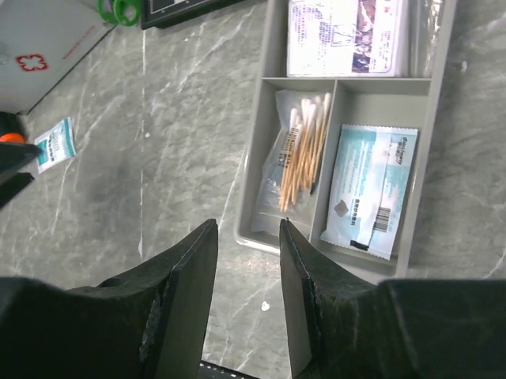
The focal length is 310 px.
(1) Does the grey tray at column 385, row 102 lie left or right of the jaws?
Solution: right
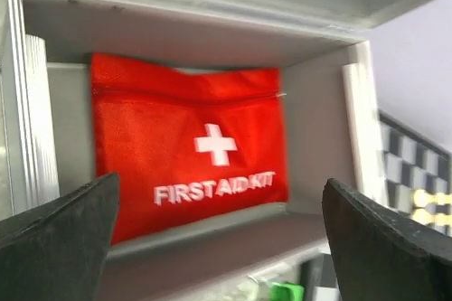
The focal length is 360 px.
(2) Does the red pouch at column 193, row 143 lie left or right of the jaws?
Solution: left
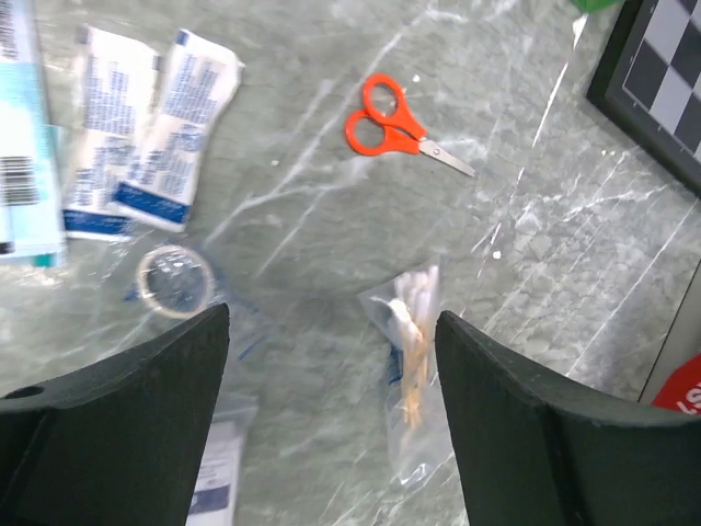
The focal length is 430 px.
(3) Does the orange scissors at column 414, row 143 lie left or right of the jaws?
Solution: right
